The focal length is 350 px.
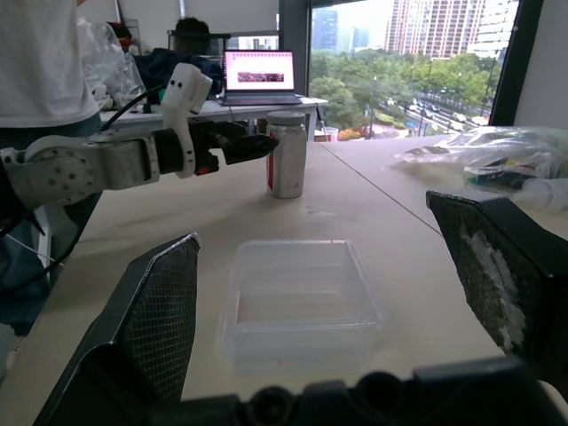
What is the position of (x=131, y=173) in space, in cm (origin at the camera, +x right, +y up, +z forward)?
(-15.1, 3.9, 35.2)

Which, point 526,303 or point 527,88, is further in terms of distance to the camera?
point 527,88

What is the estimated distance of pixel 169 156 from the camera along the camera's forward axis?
372 mm

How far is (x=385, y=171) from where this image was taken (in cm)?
60.6

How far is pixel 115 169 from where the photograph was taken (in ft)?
1.12

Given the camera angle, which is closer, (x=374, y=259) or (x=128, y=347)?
(x=128, y=347)

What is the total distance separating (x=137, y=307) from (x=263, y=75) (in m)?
1.51

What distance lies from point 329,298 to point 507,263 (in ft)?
0.74

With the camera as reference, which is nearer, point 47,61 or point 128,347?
point 128,347

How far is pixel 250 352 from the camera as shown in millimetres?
219

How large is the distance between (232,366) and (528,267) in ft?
0.64

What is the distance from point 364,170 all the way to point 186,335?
56.3 cm

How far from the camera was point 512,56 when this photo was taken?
34.80 inches

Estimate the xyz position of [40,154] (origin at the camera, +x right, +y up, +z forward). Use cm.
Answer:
(-21.7, 5.2, 31.1)

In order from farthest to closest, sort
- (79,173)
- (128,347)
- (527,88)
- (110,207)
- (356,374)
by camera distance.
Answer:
(527,88)
(110,207)
(79,173)
(356,374)
(128,347)

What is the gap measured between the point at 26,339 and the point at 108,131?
21.3cm

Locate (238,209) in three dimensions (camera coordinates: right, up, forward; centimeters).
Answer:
(-5.5, 0.4, 45.4)

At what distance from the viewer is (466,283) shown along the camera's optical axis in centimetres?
8.5

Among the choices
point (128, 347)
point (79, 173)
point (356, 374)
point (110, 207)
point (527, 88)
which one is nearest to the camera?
point (128, 347)

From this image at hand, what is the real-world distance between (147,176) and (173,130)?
0.06m

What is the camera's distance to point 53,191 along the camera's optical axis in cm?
32.2

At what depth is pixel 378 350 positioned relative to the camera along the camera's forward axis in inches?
9.35

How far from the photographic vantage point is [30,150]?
314mm
